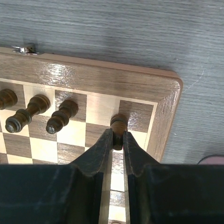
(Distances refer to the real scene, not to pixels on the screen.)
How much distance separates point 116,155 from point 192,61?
0.119 meters

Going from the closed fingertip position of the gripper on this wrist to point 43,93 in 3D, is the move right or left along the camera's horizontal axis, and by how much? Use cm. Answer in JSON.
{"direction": "left", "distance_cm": 6.9}

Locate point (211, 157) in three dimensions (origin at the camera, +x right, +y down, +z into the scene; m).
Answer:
(0.117, 0.053, 0.207)

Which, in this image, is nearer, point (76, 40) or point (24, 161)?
point (76, 40)

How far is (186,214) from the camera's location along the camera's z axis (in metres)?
0.028

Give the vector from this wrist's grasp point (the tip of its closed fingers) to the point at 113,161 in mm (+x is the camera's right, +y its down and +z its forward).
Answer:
(-3, 36, 49)

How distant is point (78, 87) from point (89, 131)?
0.047 metres

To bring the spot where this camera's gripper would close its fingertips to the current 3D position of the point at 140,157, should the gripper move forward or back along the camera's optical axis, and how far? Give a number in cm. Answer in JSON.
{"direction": "back", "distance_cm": 6.2}

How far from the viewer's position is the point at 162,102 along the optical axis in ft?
0.526

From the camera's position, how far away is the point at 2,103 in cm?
16.5

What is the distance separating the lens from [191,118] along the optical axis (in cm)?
19.0

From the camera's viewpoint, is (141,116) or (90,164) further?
(141,116)

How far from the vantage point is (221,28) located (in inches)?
5.88

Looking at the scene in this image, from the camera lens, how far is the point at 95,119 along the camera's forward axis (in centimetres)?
17.8

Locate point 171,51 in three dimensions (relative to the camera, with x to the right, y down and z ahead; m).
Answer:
(0.054, -0.055, 0.164)

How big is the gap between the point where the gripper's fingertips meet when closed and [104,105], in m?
0.034

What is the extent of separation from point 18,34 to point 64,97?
7.6 centimetres

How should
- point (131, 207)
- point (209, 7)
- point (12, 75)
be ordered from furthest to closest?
1. point (12, 75)
2. point (209, 7)
3. point (131, 207)

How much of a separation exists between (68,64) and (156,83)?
7.7 cm

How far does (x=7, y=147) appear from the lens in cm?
21.1

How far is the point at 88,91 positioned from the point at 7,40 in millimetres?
96

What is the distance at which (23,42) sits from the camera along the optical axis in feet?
0.591

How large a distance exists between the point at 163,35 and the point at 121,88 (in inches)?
2.35

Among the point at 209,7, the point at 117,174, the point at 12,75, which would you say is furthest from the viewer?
the point at 117,174

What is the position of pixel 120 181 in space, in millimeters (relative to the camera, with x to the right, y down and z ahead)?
(10, 81, 210)

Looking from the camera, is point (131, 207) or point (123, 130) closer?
point (131, 207)

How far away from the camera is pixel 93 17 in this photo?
16.1 centimetres
